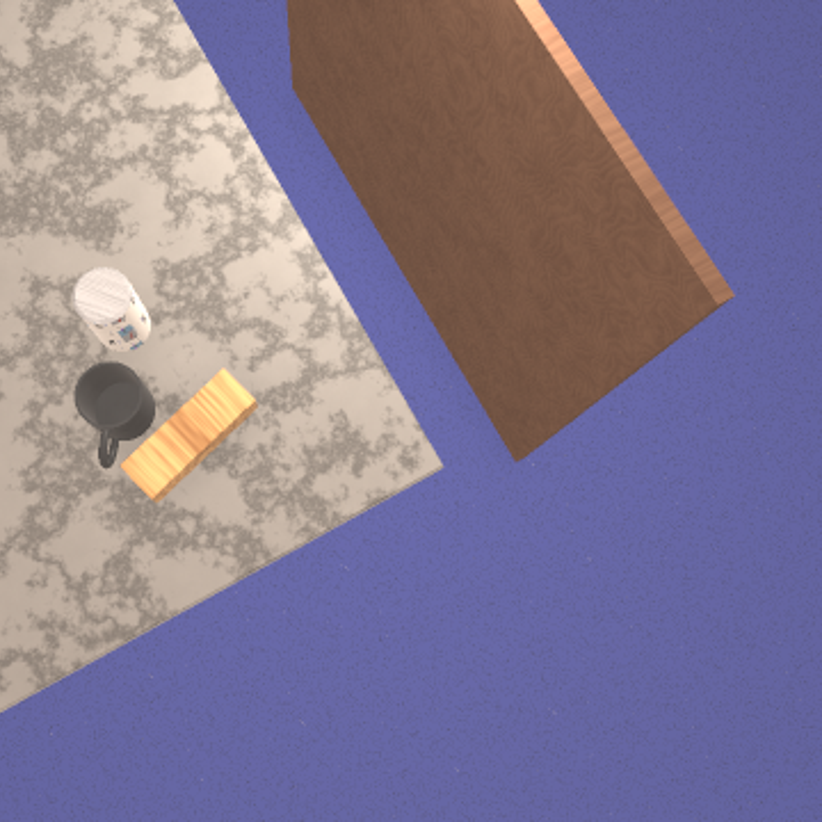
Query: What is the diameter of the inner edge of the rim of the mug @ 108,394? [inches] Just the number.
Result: 3
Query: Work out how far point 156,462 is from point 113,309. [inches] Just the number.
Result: 7
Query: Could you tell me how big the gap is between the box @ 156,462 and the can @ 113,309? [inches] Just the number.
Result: 4
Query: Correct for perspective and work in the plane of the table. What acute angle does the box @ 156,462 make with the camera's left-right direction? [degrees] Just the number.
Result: 46
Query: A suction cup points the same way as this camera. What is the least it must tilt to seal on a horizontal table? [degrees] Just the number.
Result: 13
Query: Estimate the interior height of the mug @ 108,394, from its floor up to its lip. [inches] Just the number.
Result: 3
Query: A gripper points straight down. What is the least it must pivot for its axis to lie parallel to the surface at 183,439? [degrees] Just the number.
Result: 90
